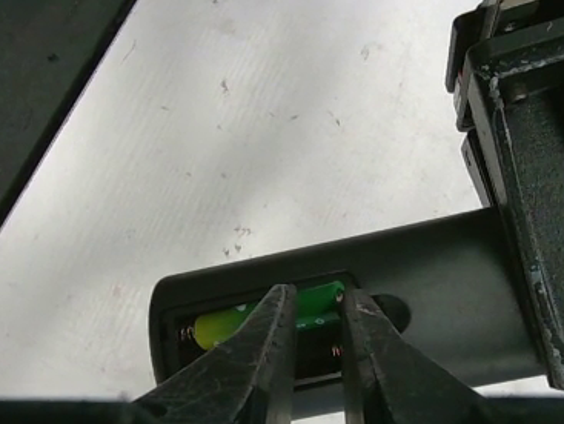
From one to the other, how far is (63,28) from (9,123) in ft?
0.194

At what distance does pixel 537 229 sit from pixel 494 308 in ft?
0.082

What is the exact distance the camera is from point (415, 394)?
81 millimetres

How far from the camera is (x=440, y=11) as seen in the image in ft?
1.440

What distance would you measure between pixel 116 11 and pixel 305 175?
0.147 meters

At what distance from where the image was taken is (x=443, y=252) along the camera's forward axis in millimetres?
162

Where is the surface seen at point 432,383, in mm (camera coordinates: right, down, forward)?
(22, 25, 85)

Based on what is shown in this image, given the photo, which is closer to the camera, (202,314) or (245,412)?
(245,412)

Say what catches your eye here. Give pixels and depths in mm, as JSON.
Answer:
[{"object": "remote", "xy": [455, 278], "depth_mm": 159}, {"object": "green battery", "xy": [320, 301], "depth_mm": 163}]

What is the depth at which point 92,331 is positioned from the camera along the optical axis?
1.114 ft

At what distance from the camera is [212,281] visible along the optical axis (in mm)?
172

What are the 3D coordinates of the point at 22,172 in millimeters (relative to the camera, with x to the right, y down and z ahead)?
(-136, -20, 328)

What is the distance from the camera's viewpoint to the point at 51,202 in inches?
13.11

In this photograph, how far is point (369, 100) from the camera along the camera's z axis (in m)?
0.413

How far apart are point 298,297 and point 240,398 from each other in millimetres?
85

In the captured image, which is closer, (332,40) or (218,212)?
(218,212)

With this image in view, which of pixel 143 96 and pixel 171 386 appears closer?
pixel 171 386

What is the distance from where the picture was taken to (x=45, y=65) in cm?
33.3
